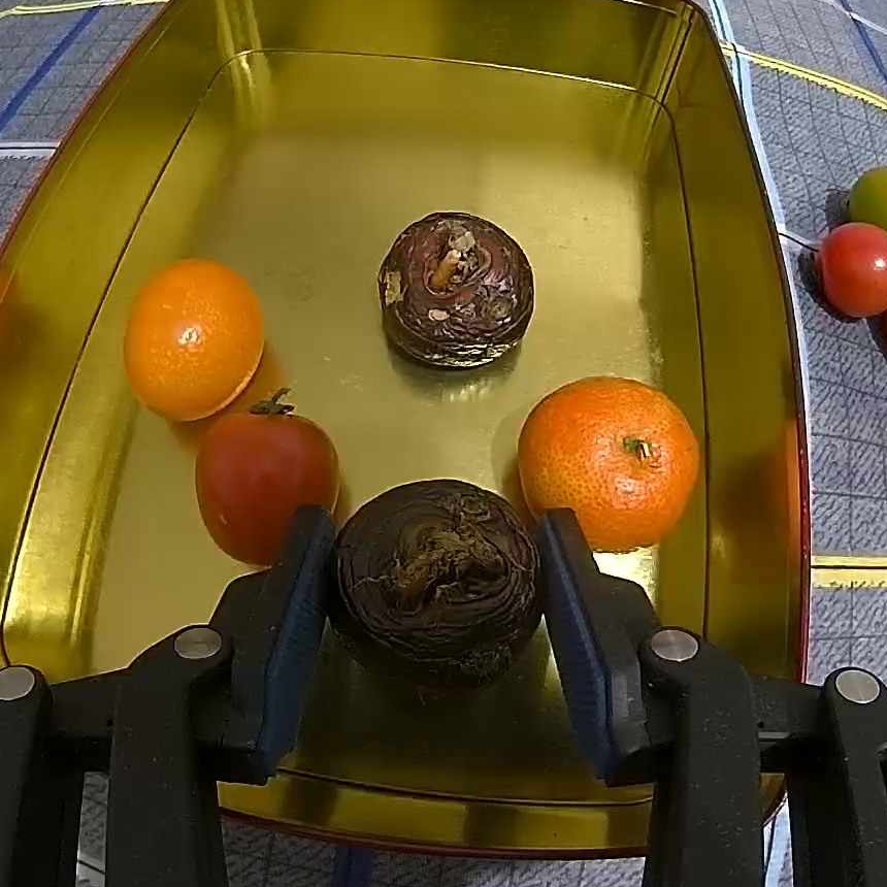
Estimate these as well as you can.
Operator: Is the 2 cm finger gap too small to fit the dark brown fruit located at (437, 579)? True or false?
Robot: True
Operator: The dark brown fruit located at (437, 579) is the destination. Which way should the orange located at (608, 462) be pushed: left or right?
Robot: left
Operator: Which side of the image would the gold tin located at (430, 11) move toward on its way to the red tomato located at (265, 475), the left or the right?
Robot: left
